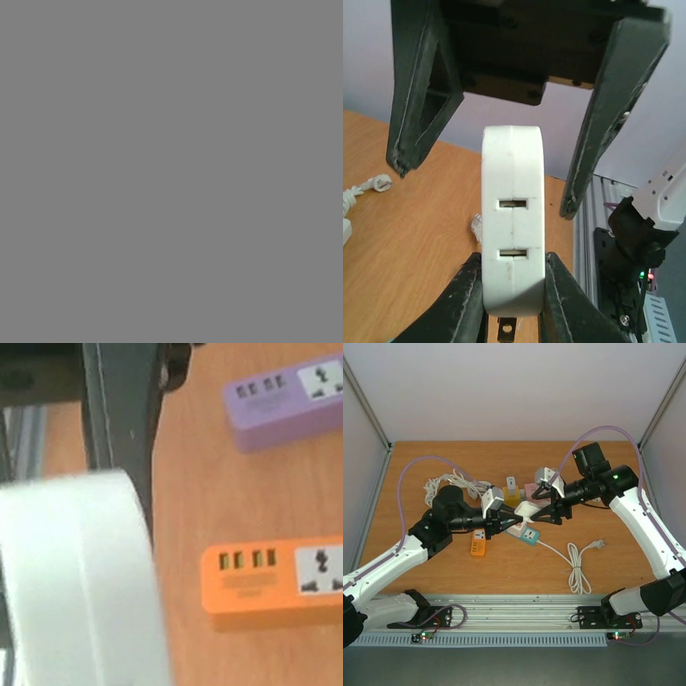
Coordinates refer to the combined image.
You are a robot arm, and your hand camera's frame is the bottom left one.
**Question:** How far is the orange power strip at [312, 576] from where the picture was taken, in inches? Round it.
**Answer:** 16 in

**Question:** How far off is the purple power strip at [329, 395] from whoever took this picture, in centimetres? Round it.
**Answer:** 49 cm

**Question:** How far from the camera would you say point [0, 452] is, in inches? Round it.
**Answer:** 4 in

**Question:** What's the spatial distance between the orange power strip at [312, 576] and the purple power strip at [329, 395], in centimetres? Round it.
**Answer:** 15 cm

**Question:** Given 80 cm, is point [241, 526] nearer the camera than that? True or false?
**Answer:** true

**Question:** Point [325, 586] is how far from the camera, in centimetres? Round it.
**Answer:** 40 cm

